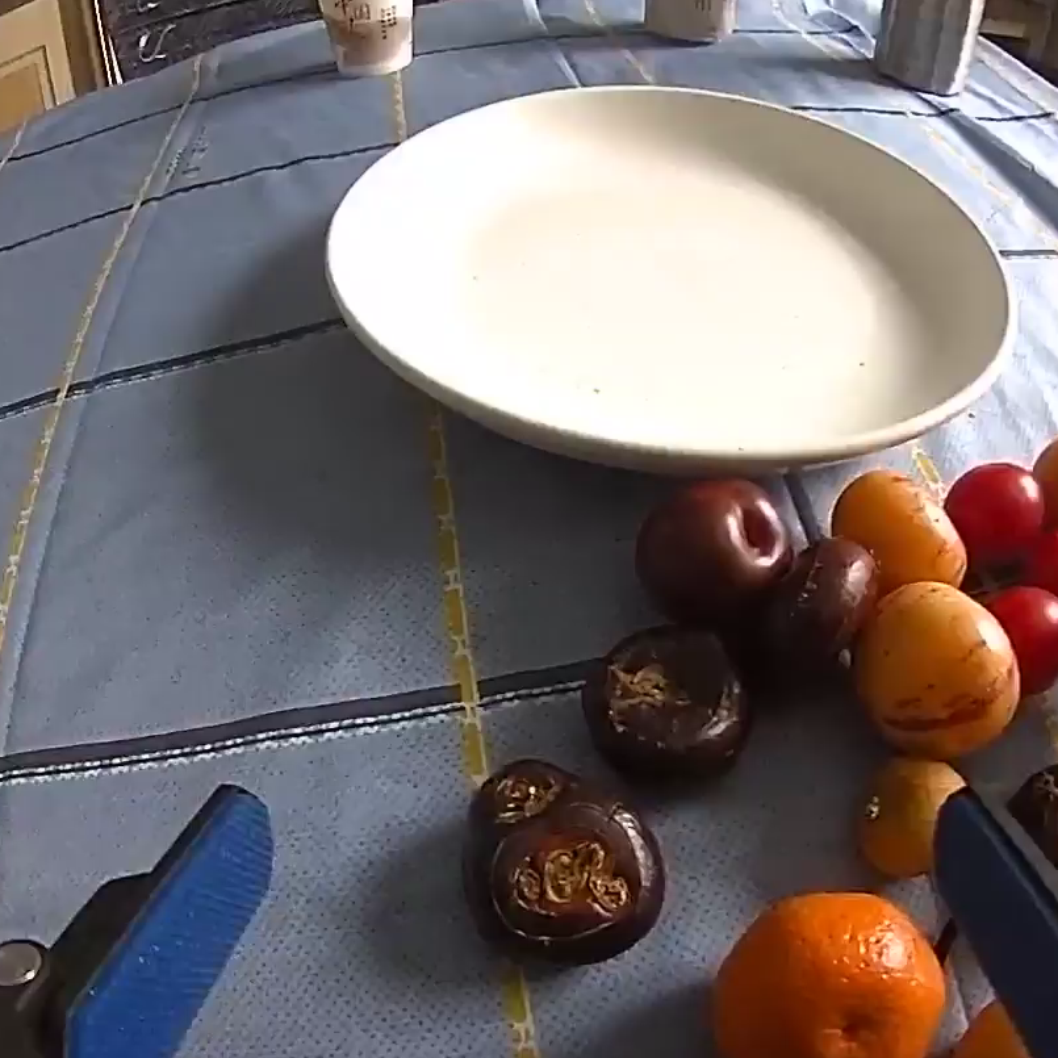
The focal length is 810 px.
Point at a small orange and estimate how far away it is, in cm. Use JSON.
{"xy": [827, 992], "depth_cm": 12.8}
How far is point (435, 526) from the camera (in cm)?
23.9
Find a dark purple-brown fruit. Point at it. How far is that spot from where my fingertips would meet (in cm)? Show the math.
Where the fingertips would meet: at (599, 781), depth ≈ 13.1 cm
Dark purple-brown fruit: at (667, 709), depth ≈ 18.4 cm
Ahead = object depth - fingertip depth = 18.4 - 13.1 = 5.3 cm
Right of the fingertips ≈ 1.6 cm
Down from the fingertips ≈ -0.3 cm
Straight-line distance = √(ahead² + right² + down²) = √(5.3² + 1.6² + (-0.3)²) = 5.5 cm
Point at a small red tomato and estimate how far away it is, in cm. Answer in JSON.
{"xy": [1040, 624], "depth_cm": 19.1}
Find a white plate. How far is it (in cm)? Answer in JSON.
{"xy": [674, 281], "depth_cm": 29.7}
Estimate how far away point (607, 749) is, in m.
0.184
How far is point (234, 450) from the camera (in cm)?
25.7
